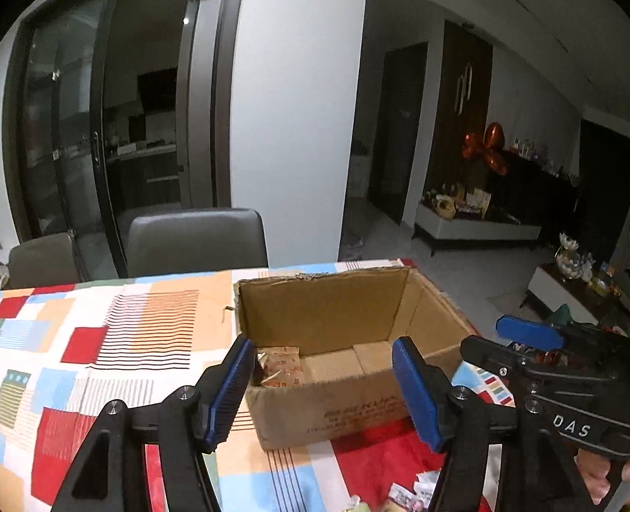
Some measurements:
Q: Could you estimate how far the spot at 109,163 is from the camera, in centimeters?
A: 224 centimeters
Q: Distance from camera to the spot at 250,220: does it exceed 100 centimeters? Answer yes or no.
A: no
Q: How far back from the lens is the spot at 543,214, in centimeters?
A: 260 centimeters
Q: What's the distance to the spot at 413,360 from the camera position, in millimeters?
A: 90 millimeters
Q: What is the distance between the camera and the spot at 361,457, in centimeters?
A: 25 centimeters
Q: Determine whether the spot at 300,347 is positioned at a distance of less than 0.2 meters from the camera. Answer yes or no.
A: no
